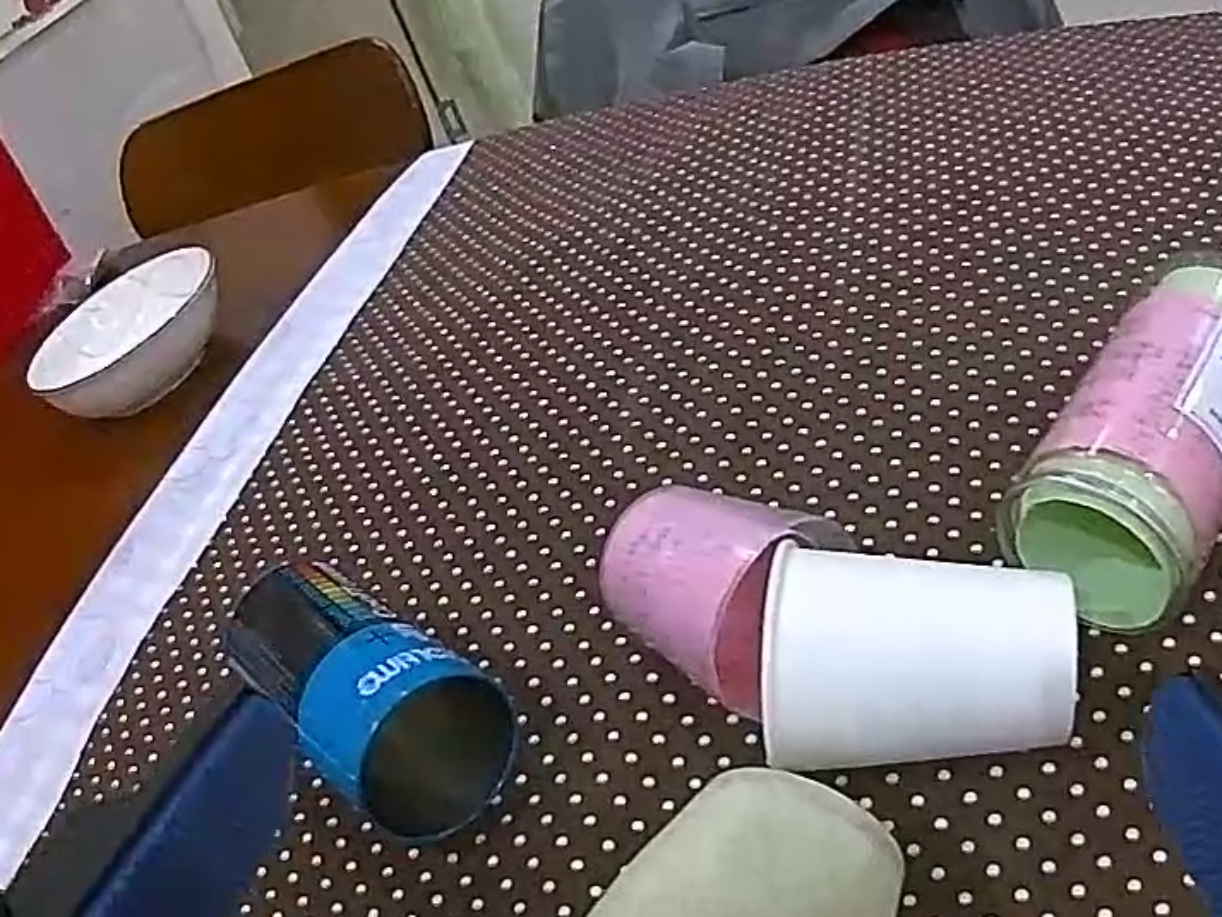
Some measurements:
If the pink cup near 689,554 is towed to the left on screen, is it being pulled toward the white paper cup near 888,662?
no
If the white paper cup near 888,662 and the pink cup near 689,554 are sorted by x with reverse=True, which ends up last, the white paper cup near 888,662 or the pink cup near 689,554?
the pink cup
